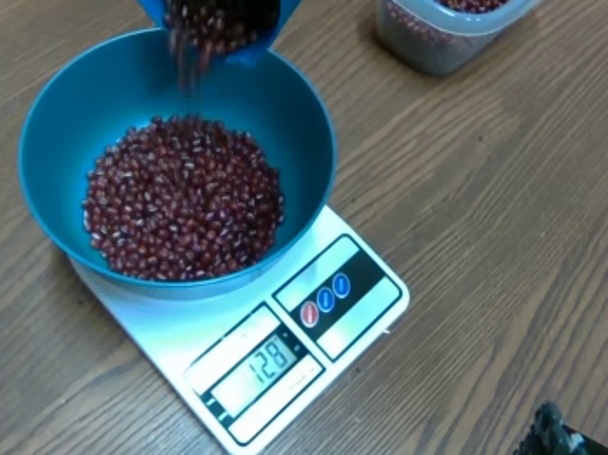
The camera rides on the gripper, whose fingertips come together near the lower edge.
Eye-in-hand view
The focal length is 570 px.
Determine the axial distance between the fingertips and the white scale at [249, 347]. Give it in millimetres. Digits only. 206
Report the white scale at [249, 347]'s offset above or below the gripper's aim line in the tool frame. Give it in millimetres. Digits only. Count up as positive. -131
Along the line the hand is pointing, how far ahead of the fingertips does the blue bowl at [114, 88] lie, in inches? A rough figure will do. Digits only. 11
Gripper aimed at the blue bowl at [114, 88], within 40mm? No.
